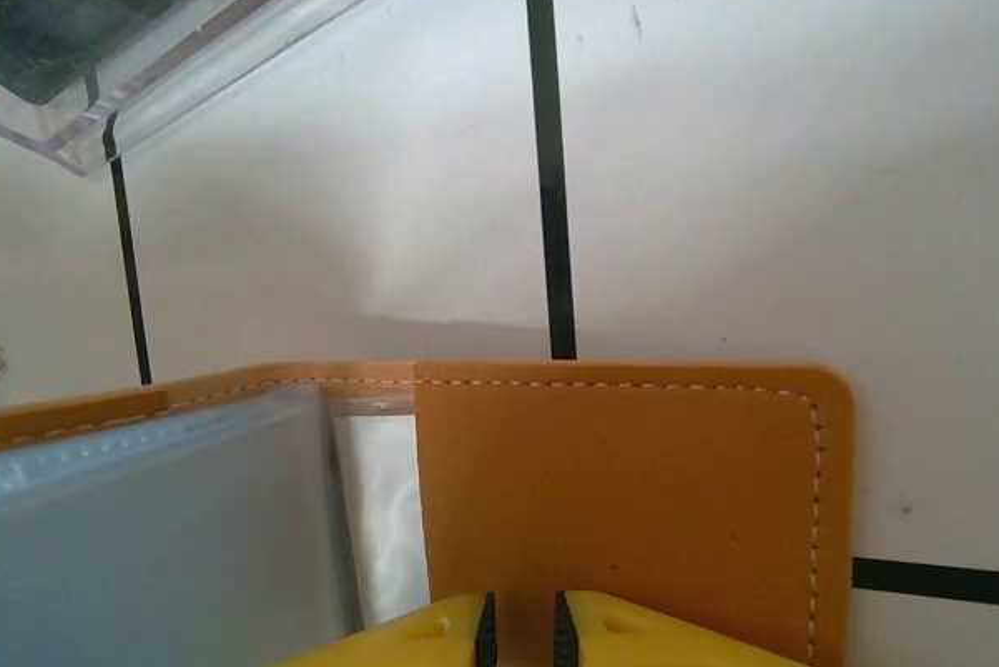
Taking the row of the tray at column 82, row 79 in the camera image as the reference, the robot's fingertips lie below it.
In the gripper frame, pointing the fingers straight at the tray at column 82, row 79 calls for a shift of 3 inches left and 3 inches up.
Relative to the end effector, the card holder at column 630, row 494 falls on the right.
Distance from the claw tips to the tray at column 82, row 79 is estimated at 5 inches.
